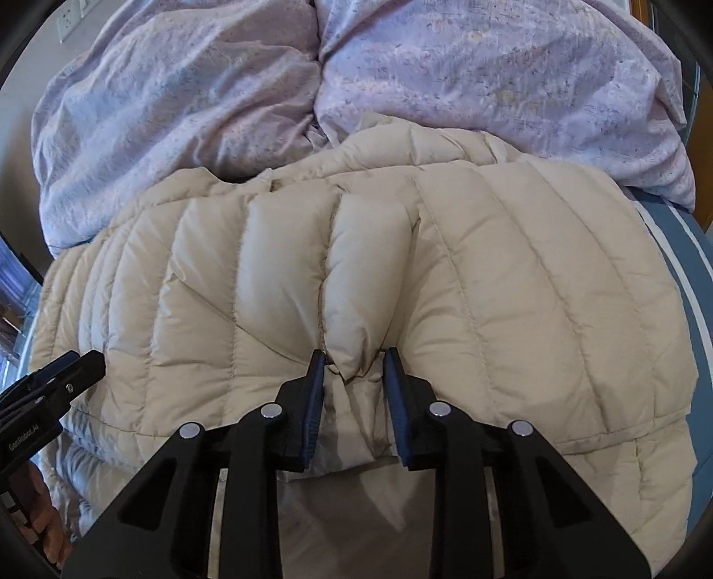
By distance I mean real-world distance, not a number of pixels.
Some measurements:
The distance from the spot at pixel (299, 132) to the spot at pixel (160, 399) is 25.7 centimetres.
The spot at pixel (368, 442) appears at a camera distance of 9.4 centimetres.
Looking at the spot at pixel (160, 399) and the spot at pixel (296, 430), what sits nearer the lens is the spot at pixel (296, 430).
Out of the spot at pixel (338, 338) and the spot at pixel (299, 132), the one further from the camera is the spot at pixel (299, 132).
